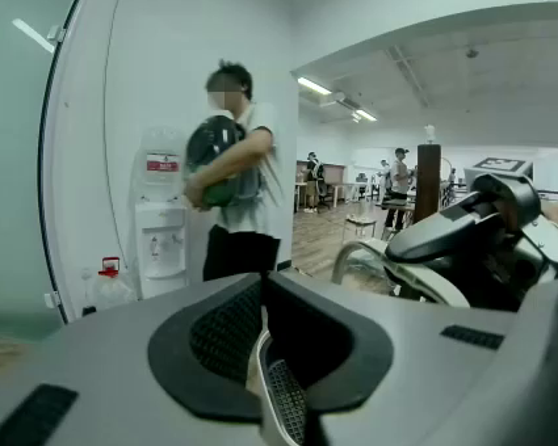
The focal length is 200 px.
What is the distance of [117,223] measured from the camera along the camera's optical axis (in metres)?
0.990

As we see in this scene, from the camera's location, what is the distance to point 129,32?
2.179ft

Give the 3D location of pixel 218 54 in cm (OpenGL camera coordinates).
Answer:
(-44.3, 124.1, -109.5)

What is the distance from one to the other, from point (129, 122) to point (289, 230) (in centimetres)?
163.3

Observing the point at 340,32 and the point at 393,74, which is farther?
the point at 393,74

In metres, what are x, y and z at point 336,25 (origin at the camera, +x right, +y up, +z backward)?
(0.529, 1.618, -1.127)

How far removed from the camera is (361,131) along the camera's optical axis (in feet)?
15.952

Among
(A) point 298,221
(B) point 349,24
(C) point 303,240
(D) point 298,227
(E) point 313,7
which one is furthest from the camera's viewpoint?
(A) point 298,221

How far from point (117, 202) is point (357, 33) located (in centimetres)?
207.1

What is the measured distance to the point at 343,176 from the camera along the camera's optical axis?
5083mm

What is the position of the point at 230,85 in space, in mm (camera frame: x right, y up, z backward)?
(-232, 656, -787)

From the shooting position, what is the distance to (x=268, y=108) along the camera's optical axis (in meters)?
0.761

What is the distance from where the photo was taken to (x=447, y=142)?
4.105m

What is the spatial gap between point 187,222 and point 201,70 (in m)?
1.064

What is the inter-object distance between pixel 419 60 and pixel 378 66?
803 millimetres

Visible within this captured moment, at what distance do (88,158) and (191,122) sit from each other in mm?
679

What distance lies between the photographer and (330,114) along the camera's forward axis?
447.2 centimetres

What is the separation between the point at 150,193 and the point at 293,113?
146.7cm

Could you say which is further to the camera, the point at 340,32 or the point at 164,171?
the point at 340,32

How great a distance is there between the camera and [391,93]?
389.8 cm

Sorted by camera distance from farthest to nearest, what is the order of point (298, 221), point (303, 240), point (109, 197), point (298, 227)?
point (298, 221)
point (298, 227)
point (303, 240)
point (109, 197)

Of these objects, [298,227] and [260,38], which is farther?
[298,227]

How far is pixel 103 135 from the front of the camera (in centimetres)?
80.3
